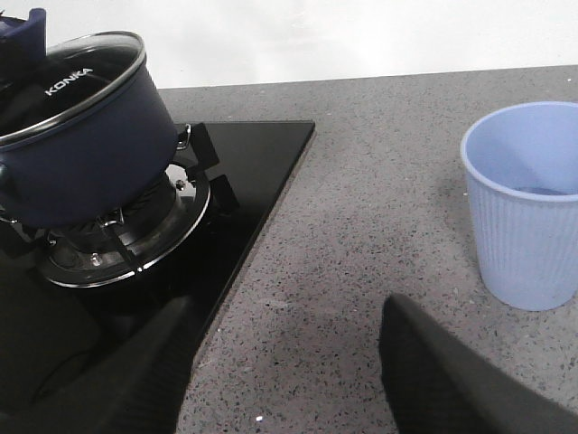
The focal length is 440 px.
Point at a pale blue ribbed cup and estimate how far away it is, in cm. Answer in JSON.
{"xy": [520, 149], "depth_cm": 25.9}
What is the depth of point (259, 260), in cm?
36.6
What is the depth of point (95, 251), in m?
0.39
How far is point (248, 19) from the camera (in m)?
0.54
